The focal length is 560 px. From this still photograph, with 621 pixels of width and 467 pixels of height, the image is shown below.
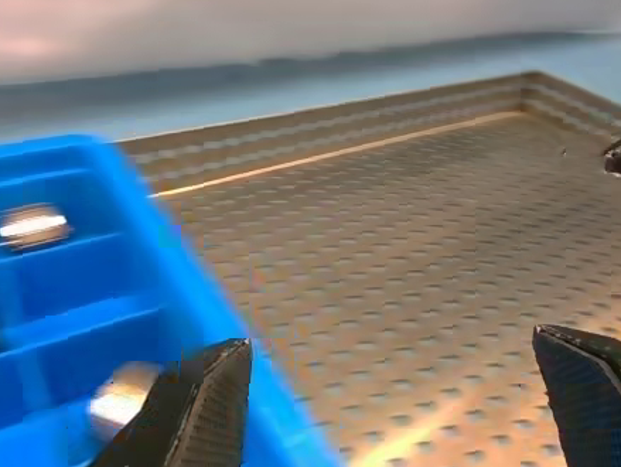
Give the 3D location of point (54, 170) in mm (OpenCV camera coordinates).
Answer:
(-127, -31, 284)

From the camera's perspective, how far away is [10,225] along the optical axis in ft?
0.863

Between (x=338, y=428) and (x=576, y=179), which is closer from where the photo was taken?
(x=338, y=428)

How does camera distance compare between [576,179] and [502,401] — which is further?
[576,179]

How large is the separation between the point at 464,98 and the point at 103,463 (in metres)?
0.535

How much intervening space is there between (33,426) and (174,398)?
0.175 metres

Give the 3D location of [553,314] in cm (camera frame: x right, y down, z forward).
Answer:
(14.1, 4.8, 31.1)

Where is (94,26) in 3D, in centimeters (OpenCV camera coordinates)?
(-16.6, -15.9, 44.5)

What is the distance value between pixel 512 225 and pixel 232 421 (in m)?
0.343

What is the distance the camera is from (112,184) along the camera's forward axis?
27.2 cm

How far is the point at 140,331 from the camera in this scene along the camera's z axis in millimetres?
224

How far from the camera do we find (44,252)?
24.1 cm

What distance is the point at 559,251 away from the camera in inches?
14.47

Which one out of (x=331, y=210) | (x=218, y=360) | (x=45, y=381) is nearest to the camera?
(x=218, y=360)

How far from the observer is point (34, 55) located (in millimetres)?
434

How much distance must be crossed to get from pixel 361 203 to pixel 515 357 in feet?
0.557

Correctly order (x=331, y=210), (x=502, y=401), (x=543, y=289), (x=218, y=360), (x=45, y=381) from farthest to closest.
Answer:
1. (x=331, y=210)
2. (x=543, y=289)
3. (x=502, y=401)
4. (x=45, y=381)
5. (x=218, y=360)

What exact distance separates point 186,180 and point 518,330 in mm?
254

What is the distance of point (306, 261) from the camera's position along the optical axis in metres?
0.346

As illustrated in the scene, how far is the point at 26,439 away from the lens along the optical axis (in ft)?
0.700

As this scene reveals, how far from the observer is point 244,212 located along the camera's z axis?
1.267 feet

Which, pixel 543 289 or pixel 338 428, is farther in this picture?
pixel 543 289

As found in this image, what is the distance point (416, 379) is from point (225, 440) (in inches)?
7.59
